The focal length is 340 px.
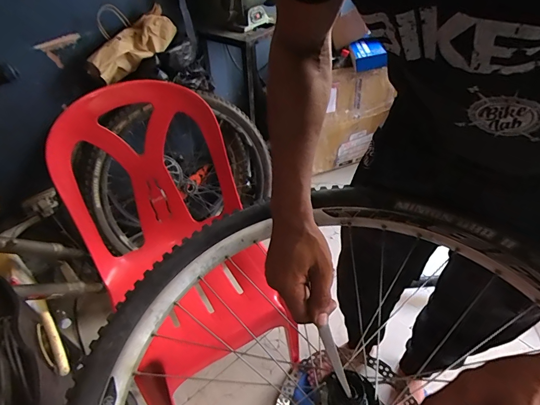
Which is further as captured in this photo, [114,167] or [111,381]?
[114,167]

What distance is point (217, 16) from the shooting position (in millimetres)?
1139

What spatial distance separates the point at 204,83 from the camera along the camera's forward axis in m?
1.255

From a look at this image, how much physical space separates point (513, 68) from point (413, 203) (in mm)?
353

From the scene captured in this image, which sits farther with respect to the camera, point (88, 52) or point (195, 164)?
point (195, 164)

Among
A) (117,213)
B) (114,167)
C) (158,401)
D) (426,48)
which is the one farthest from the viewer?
(117,213)

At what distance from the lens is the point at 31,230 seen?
45.38 inches

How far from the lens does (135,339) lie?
47.0cm

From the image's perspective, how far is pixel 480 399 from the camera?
0.865 feet

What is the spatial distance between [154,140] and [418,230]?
618 mm

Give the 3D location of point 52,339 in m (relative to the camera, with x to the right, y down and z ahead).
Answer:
(-0.386, 0.243, 0.590)

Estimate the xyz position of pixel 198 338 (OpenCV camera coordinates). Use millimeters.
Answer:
(-160, 300, 748)

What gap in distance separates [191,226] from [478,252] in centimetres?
67.9

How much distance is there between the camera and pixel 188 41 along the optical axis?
1.108 metres

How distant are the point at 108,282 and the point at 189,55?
30.15 inches

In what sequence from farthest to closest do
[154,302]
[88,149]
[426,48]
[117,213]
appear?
[117,213] > [88,149] > [154,302] > [426,48]

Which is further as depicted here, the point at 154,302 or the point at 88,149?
the point at 88,149

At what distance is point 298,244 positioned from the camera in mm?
385

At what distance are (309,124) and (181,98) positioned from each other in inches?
20.96

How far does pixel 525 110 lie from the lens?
0.773 feet

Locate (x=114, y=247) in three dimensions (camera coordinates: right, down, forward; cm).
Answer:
(-53.8, 15.6, 115.7)

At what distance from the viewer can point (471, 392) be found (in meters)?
0.270

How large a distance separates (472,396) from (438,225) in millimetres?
298
